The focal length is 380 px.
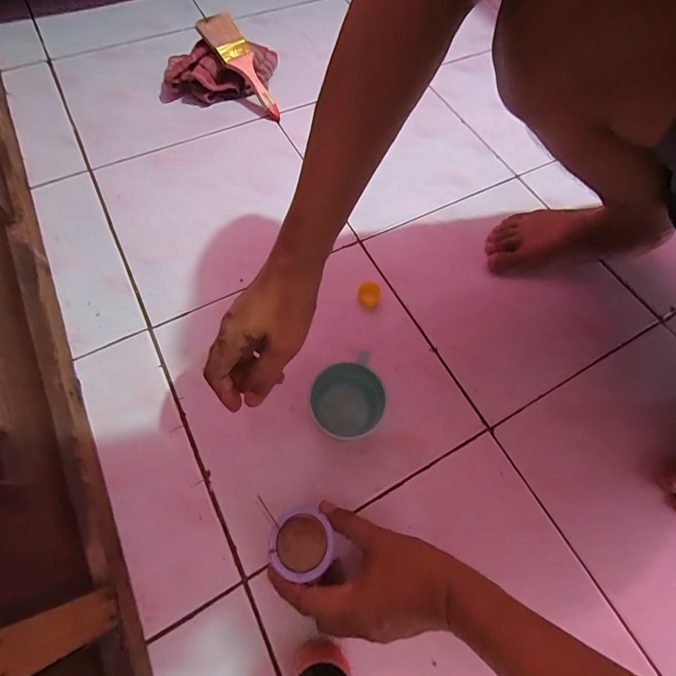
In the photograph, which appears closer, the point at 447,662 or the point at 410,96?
the point at 410,96

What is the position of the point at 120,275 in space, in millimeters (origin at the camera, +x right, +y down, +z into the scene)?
(-287, -84, 503)

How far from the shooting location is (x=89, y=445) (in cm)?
40.2

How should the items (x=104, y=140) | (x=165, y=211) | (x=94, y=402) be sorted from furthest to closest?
(x=104, y=140)
(x=165, y=211)
(x=94, y=402)

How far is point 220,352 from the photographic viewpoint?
0.308 metres

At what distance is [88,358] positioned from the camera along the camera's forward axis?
0.463 m

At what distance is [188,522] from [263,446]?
0.100 metres

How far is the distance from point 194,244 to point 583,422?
54.5 centimetres

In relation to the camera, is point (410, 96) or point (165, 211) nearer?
point (410, 96)

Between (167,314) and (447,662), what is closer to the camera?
(447,662)

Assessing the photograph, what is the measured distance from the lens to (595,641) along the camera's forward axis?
38.0cm

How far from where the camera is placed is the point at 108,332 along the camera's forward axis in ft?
1.555

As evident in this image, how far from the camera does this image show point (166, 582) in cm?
37.4

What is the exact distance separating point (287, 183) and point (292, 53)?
0.394 metres

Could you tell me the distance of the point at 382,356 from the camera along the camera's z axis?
47.8cm

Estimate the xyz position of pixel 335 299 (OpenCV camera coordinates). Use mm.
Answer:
(-3, -51, 492)

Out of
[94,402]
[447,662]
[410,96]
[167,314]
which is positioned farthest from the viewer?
[167,314]

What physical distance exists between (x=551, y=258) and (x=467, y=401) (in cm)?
23.5

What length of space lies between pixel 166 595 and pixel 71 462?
0.155 metres

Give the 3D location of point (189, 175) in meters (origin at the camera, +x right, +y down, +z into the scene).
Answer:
(-0.228, -0.250, 0.578)

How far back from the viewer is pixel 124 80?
2.202 ft

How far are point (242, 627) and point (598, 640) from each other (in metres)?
0.340

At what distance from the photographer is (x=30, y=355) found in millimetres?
406
